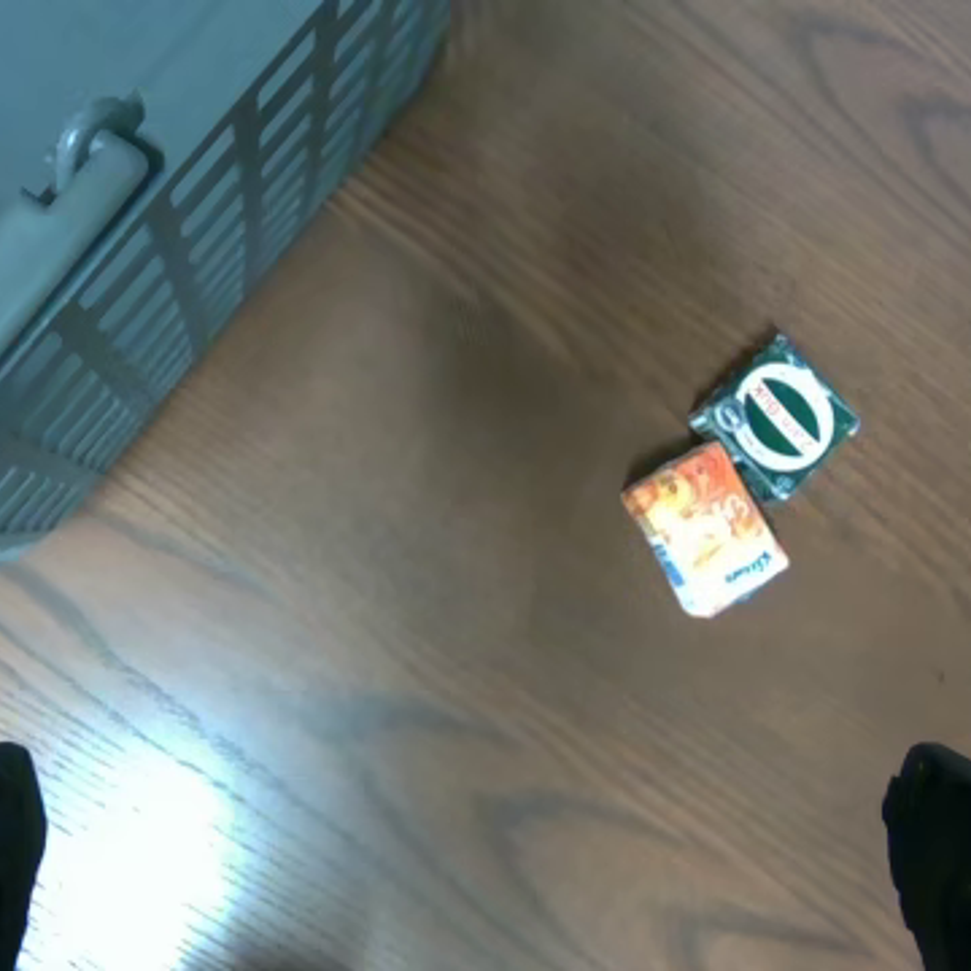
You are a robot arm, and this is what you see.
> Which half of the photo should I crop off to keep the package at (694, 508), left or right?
left
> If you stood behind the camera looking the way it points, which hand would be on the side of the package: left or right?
right
